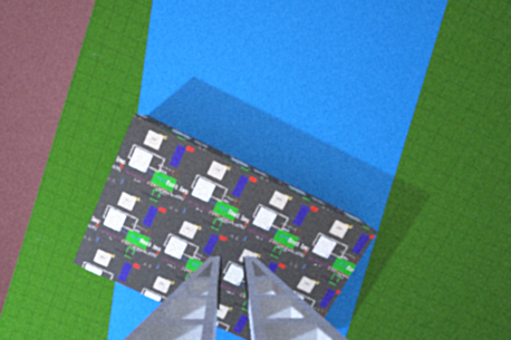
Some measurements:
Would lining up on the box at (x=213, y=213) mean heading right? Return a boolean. False
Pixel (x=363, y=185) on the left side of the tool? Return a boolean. False
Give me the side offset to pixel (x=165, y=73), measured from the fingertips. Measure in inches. Left: 2.3 in
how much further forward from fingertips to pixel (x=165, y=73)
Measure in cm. 15.5 cm
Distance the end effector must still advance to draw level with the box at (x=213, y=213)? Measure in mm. 119 mm
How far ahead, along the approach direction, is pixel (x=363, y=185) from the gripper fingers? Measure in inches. 6.2 in
